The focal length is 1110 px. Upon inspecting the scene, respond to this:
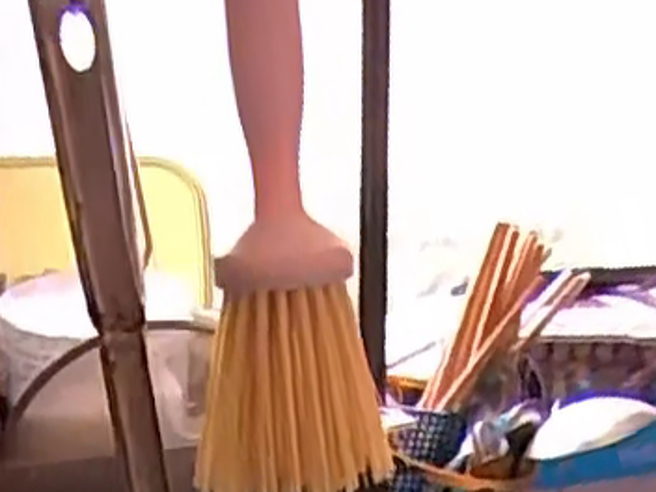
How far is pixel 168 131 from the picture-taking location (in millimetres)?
559

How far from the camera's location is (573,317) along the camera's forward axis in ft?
2.23

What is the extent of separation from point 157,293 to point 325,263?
164 mm

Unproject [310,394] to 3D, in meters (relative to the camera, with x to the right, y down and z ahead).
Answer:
(-0.006, 0.055, 0.414)

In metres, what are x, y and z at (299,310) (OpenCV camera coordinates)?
(-0.010, 0.023, 0.400)

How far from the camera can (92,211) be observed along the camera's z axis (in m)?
0.42

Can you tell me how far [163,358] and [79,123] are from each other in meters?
0.19

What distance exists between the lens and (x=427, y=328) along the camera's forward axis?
77.2cm

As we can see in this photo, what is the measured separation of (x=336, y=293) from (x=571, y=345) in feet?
0.94

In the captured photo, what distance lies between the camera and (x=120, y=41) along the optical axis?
1.600ft

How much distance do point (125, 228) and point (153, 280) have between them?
0.422 ft

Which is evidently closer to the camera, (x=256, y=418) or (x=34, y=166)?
(x=256, y=418)

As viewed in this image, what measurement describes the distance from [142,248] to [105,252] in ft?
0.04

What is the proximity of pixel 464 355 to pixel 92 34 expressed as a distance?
28.0 centimetres

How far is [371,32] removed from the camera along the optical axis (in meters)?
0.45

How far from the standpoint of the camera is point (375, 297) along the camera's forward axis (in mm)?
498

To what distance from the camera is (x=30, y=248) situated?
60.5 cm

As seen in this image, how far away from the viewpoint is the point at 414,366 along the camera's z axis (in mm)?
652

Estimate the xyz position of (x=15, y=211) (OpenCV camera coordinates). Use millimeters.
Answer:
(-157, -17, 588)
